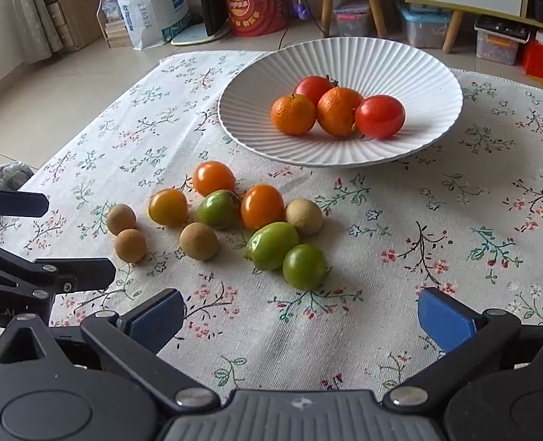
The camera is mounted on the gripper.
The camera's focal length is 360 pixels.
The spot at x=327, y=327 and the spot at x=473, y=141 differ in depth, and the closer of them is the spot at x=327, y=327.
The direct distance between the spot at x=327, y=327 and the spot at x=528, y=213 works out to 17.0 centimetres.
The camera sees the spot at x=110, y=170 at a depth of 34.4 centimetres.
